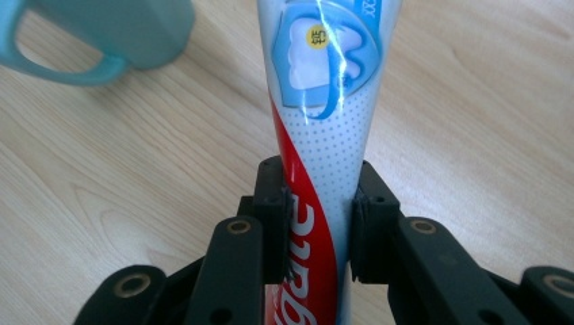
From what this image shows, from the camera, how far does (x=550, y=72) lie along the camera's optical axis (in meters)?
0.194

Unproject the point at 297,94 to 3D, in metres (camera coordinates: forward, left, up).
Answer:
(0.071, -0.003, 0.016)

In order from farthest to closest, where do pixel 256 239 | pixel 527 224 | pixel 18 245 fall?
pixel 18 245 → pixel 527 224 → pixel 256 239

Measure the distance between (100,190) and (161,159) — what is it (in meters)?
0.048

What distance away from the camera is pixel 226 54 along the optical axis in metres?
0.211

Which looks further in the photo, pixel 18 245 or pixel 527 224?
pixel 18 245

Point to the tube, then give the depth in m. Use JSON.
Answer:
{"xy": [318, 127], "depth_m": 0.073}

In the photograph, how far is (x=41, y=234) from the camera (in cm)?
20.1

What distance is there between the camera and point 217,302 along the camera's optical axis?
1.88 inches

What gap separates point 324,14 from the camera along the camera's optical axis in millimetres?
67

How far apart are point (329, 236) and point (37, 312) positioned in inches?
8.88

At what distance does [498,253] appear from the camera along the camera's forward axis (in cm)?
18.0

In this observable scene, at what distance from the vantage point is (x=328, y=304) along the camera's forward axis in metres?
0.082

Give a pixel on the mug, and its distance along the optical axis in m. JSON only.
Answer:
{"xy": [115, 31], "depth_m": 0.159}

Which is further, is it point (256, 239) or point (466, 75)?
point (466, 75)

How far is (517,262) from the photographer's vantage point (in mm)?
178

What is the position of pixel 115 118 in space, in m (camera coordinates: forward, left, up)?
(0.210, 0.123, 0.031)

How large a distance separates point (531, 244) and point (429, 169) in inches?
2.91

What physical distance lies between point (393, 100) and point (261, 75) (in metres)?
0.092
